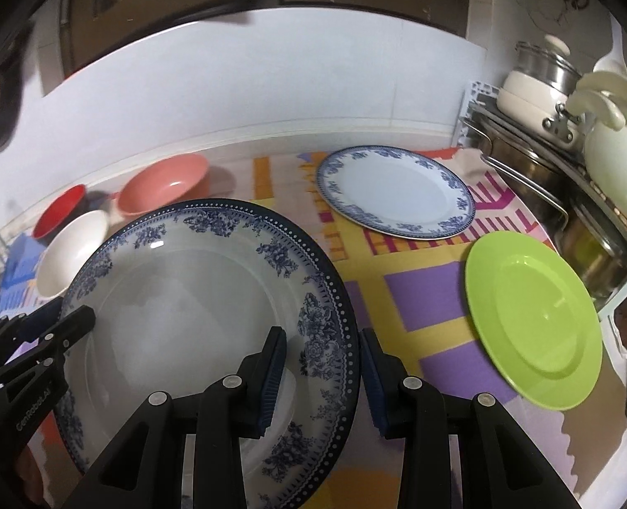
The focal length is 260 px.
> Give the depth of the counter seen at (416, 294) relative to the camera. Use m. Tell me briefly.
Maybe 0.209 meters.
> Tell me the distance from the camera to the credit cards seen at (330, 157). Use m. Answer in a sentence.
This photo doesn't show any credit cards.
